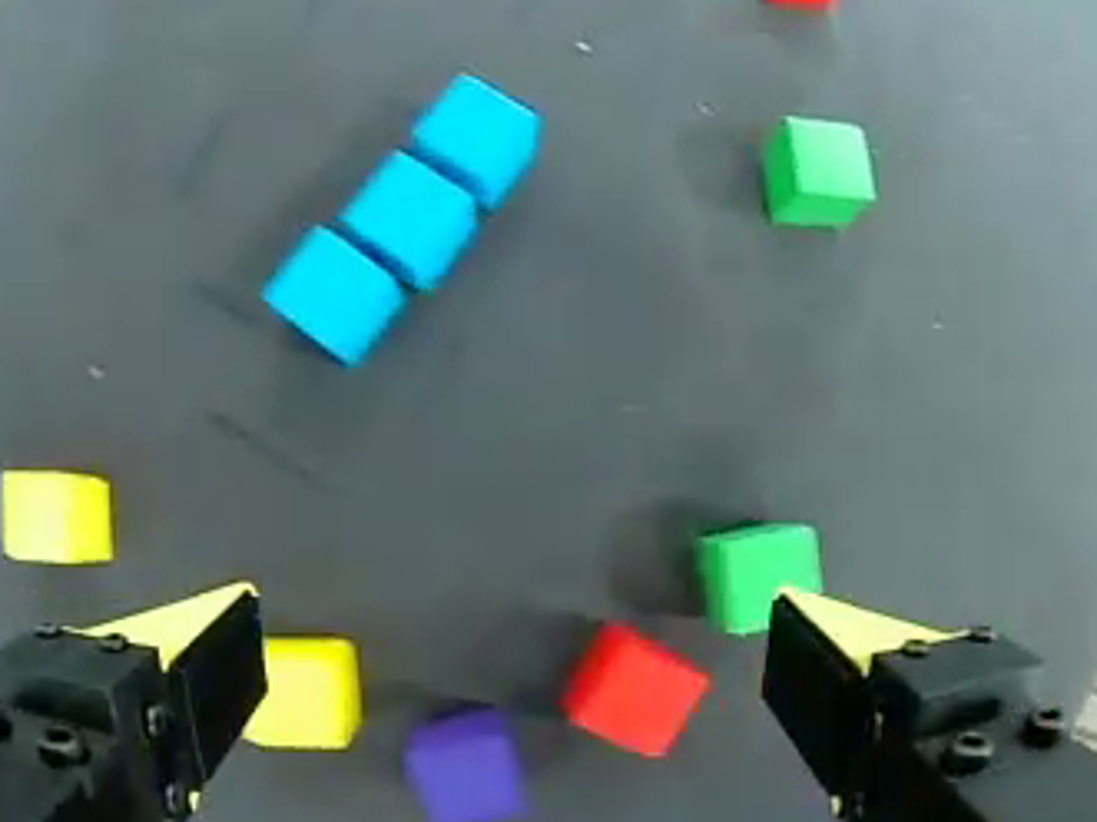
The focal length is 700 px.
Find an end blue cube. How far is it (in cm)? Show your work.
Position in the image: (329, 293)
Endpoints: (290, 259), (381, 331)
Size in the image = √((381 − 290)² + (331 − 259)²) = 116 px
Real size ≈ 3.8 cm
Distance = focal length × real size ÷ size in the image = 700 × 3.8 ÷ 116 = 22.9 cm
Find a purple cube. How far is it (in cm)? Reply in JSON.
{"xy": [462, 760], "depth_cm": 18.3}
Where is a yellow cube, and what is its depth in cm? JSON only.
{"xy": [57, 512], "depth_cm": 19.8}
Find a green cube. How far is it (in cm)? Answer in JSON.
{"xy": [823, 180], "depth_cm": 22.2}
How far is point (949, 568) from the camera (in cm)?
22.3
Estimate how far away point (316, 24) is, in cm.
26.9
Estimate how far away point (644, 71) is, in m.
0.26
